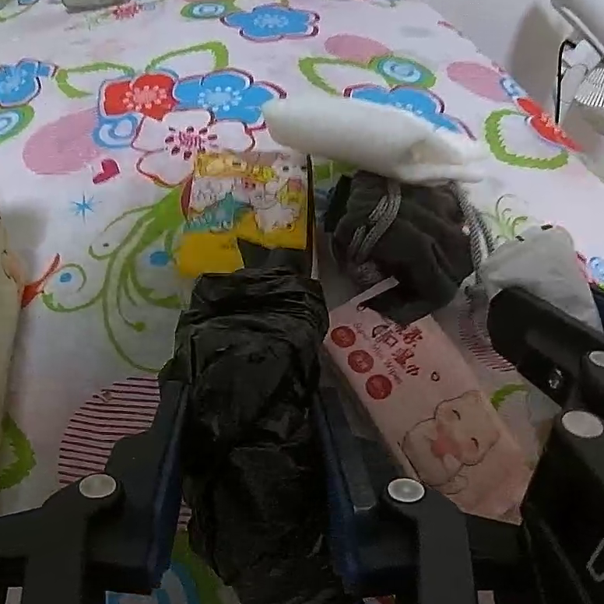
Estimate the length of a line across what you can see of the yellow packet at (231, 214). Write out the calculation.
Actual size: about 4.8 cm
Edge pixels: (184, 214), (307, 214)
Size in the image = 307 - 184 = 123 px
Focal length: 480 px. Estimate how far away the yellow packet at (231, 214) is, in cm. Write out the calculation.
Depth = focal length * actual size / size in the image = 480 * 4.8 / 123 = 18.7 cm
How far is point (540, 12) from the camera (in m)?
0.603
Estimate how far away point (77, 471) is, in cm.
14.3
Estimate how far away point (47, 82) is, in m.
0.317
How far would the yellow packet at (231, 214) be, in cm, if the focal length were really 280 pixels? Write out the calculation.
Depth = focal length * actual size / size in the image = 280 * 4.8 / 123 = 10.9 cm
